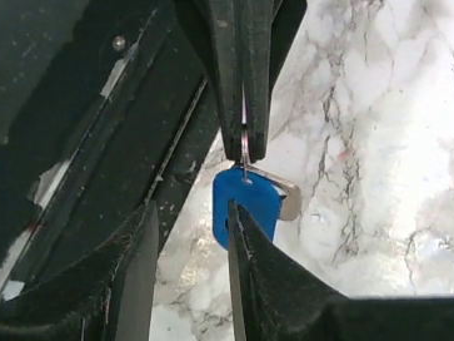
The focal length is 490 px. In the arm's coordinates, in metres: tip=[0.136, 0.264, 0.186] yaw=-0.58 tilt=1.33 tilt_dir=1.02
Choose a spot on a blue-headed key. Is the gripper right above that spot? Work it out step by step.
Blue-headed key: at (243, 191)
Going straight down, the gripper lands at: (232, 309)
Offset right in the image ~ 0.015 m
Offset up in the image ~ 0.008 m
Image right, in the arm's axes = (cos(yaw), sin(yaw)) = (cos(-0.58), sin(-0.58)) = (0.836, -0.548)
Image up, in the arm's axes = (-sin(yaw), cos(yaw)) = (0.548, 0.836)
Move = offset right * image right + offset up * image up = 0.015 * (0.836, -0.548) + 0.008 * (0.548, 0.836) = (0.017, -0.002) m
Target = tip + move = (0.136, 0.264) + (0.017, -0.002) = (0.153, 0.262) m
Distance to move = sqrt(0.017**2 + (-0.002)**2) = 0.017 m
Lined up (within 0.02 m)? 0.017 < 0.02, so yes
